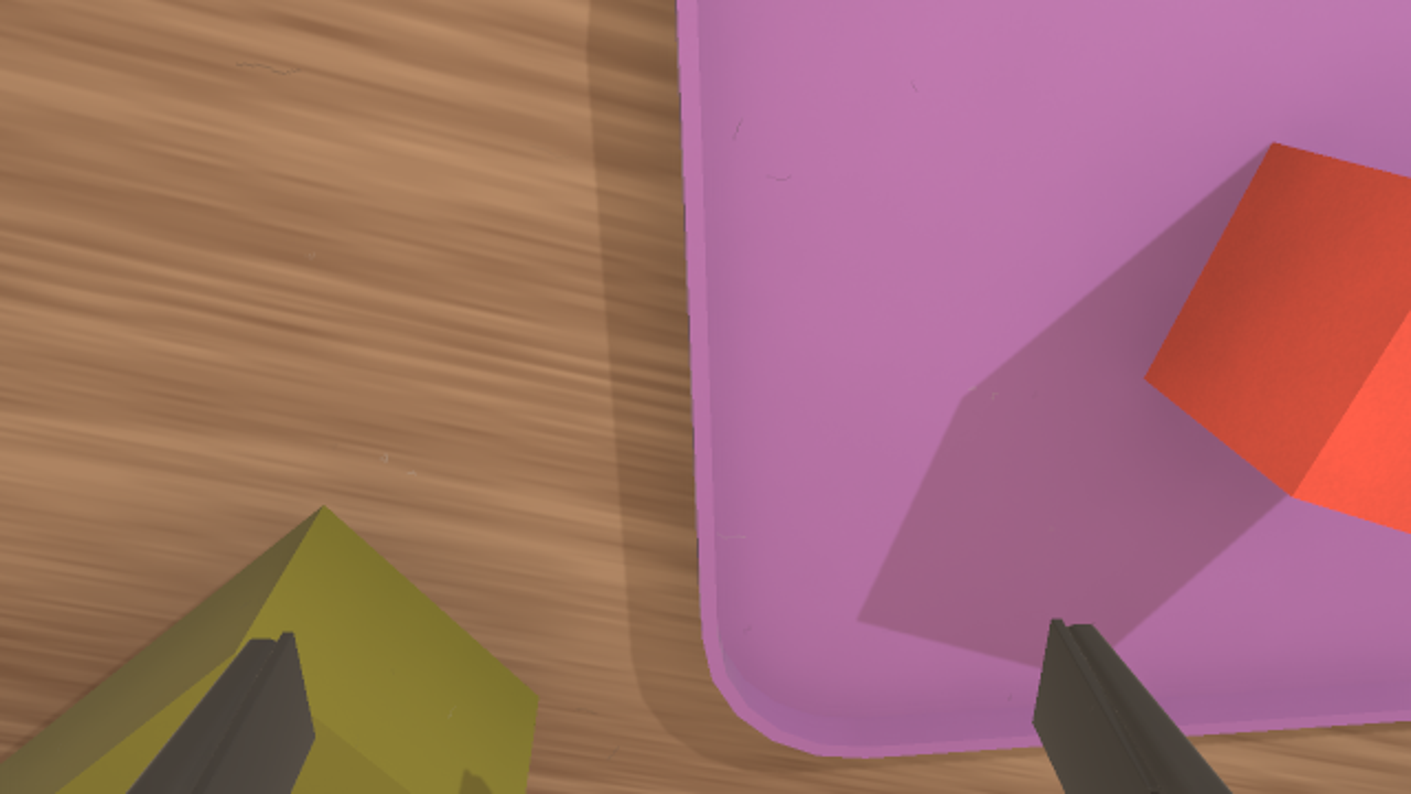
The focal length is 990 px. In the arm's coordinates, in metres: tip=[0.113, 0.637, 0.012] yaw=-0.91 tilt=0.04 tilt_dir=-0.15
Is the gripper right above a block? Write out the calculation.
Block: pixel (1306, 336)
Where the gripper would land: (661, 381)
Offset right in the picture ~ 0.104 m
Offset up in the picture ~ 0.021 m
Picture right, in the arm's axes = (cos(yaw), sin(yaw)) = (cos(-0.91), sin(-0.91)) = (0.614, -0.790)
Picture up, in the arm's axes = (-sin(yaw), cos(yaw)) = (0.790, 0.614)
Move = offset right * picture right + offset up * picture up = 0.104 * (0.614, -0.790) + 0.021 * (0.790, 0.614) = (0.080, -0.069) m
New position = tip + move = (0.113, 0.637) + (0.080, -0.069) = (0.193, 0.568) m
Distance to move = sqrt(0.080**2 + (-0.069)**2) = 0.106 m
Lined up (within 0.02 m)? 0.106 >= 0.02, so no
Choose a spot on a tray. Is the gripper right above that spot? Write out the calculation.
Tray: pixel (1002, 362)
Where the gripper would land: (661, 381)
Offset right in the picture ~ 0.066 m
Offset up in the picture ~ 0.004 m
Picture right, in the arm's axes = (cos(yaw), sin(yaw)) = (cos(-0.91), sin(-0.91)) = (0.614, -0.790)
Picture up, in the arm's axes = (-sin(yaw), cos(yaw)) = (0.790, 0.614)
Move = offset right * picture right + offset up * picture up = 0.066 * (0.614, -0.790) + 0.004 * (0.790, 0.614) = (0.044, -0.050) m
New position = tip + move = (0.113, 0.637) + (0.044, -0.050) = (0.157, 0.587) m
Distance to move = sqrt(0.044**2 + (-0.050)**2) = 0.067 m
Lined up (within 0.02 m)? 0.067 >= 0.02, so no
